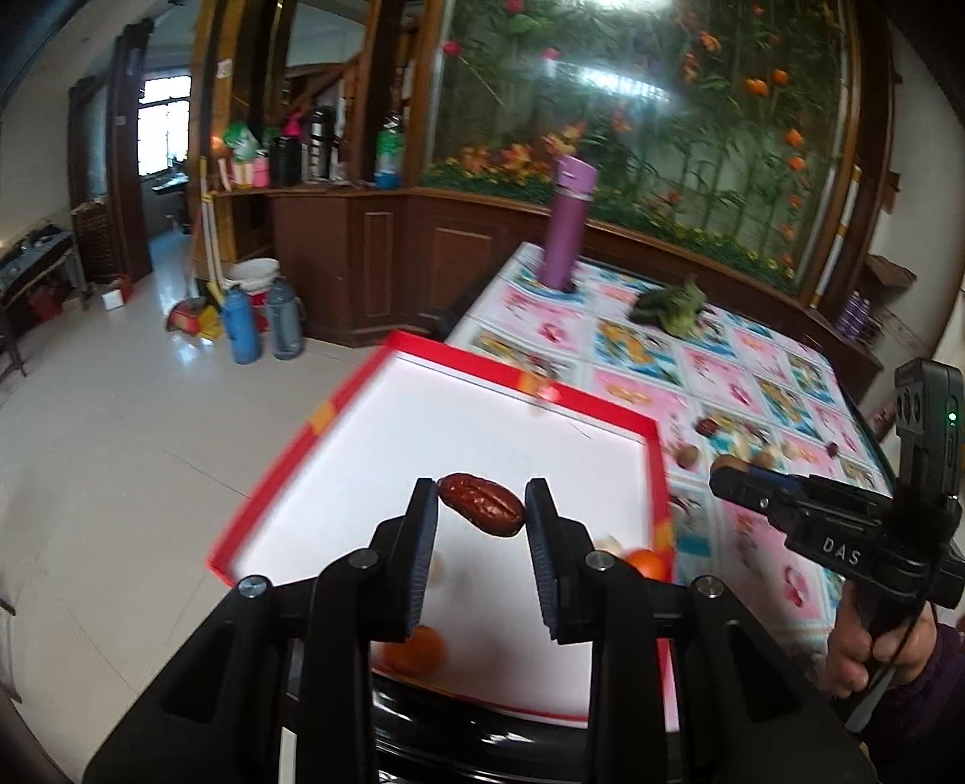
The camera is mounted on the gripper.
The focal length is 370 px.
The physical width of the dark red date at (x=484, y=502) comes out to 1.5 centimetres.
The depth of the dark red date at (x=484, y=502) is 11.5 centimetres.
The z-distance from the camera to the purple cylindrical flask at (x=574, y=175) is 47.2 centimetres.
